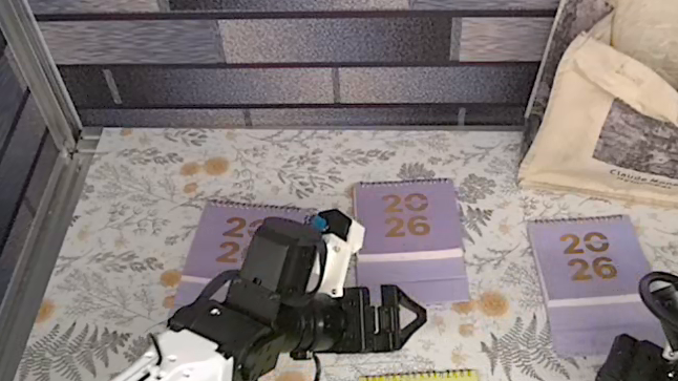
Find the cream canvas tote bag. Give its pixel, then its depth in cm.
(676, 81), 115.1 cm
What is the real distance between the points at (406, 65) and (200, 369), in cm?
71.5
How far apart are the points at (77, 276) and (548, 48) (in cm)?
74.5
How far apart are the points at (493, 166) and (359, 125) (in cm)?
24.2
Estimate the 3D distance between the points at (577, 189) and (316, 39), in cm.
45.6
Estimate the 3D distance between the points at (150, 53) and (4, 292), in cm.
41.0
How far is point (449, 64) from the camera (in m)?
1.188
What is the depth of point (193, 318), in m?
0.627
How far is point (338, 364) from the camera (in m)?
0.975
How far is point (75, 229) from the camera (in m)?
1.116
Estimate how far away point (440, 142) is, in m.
1.228
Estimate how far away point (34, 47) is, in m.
1.115
